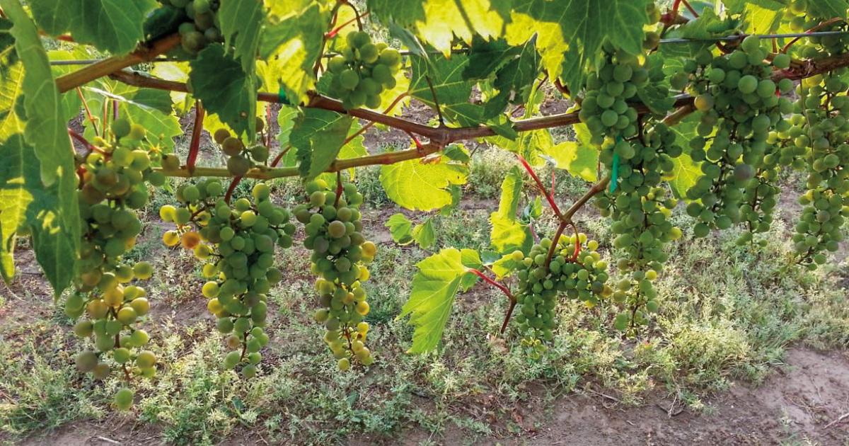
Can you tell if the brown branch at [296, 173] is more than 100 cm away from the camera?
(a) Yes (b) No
b
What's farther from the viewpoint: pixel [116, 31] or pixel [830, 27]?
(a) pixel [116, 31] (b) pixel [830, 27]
b
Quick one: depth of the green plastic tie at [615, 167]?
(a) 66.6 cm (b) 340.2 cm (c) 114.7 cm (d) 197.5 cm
a
